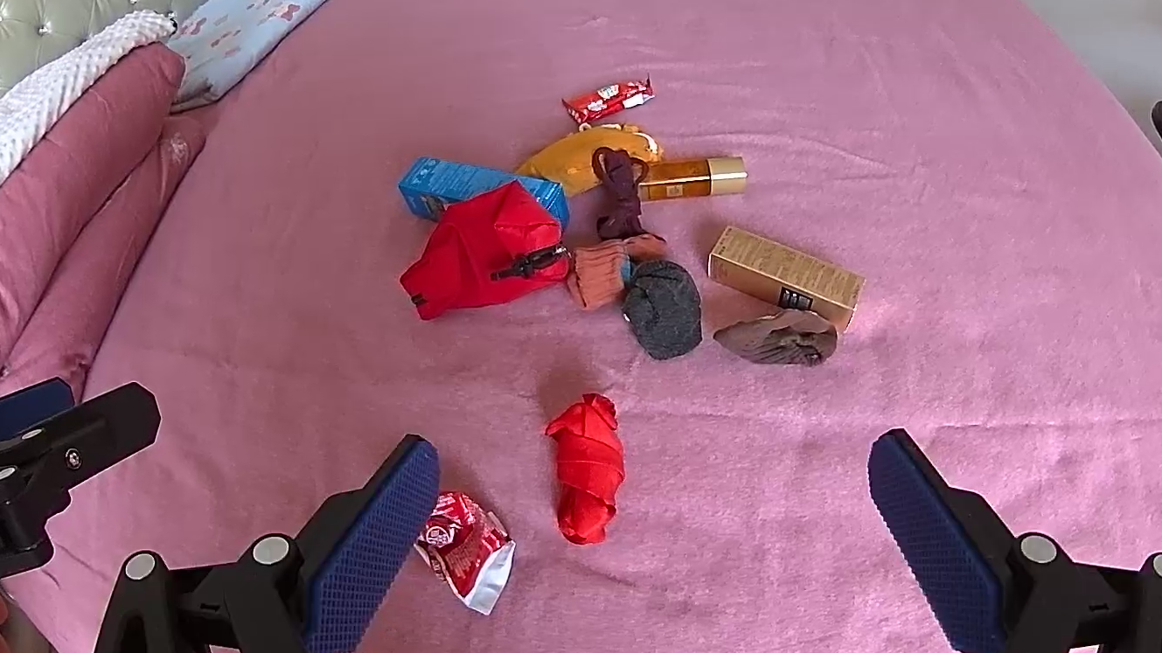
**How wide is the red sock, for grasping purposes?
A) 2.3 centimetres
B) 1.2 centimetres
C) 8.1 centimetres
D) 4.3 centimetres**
D

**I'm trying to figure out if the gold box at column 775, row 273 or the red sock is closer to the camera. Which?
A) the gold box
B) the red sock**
B

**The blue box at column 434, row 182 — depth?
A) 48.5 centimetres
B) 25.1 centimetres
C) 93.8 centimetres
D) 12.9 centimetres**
A

